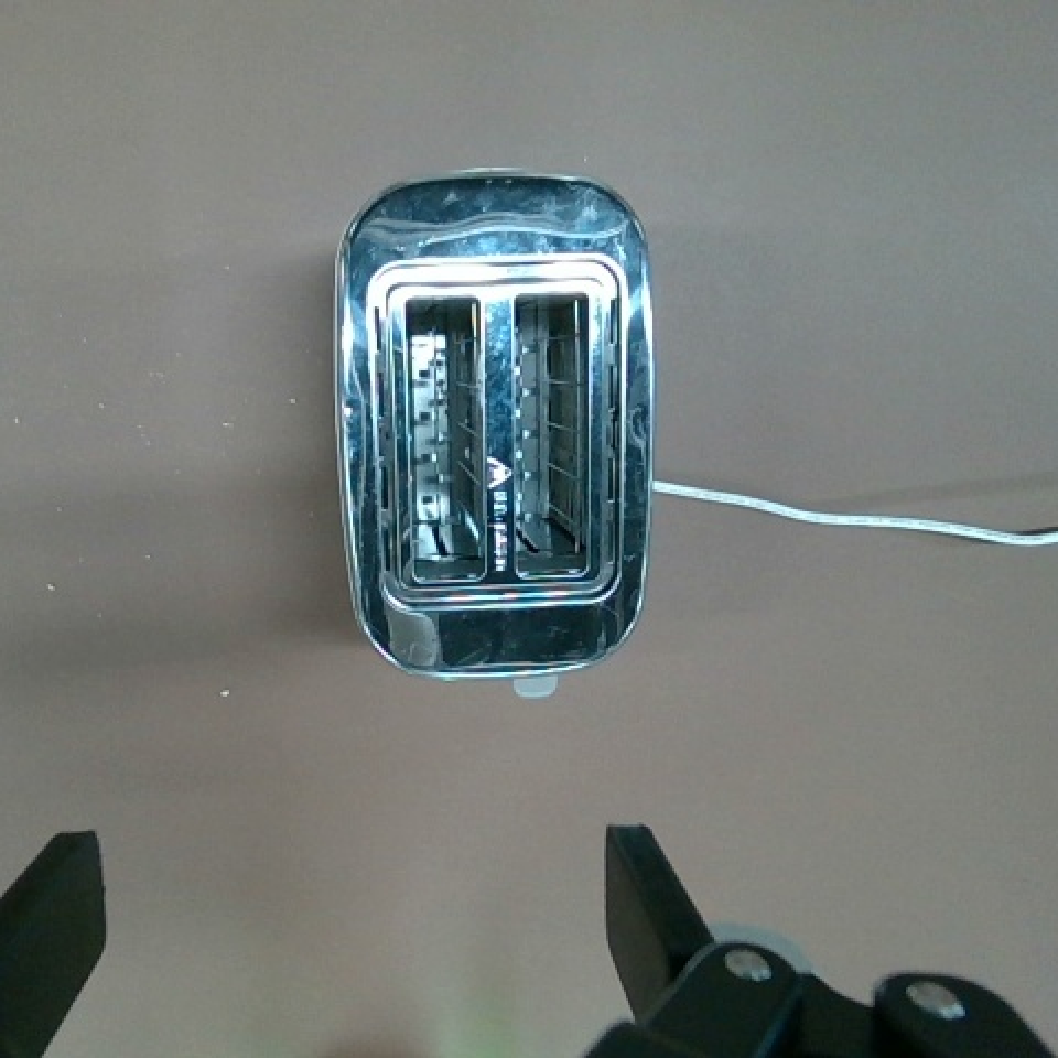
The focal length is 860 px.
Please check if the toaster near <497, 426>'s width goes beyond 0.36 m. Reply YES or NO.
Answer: NO
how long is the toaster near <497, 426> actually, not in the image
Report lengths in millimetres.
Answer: 245 mm
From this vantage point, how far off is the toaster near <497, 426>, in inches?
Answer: 16.2 in
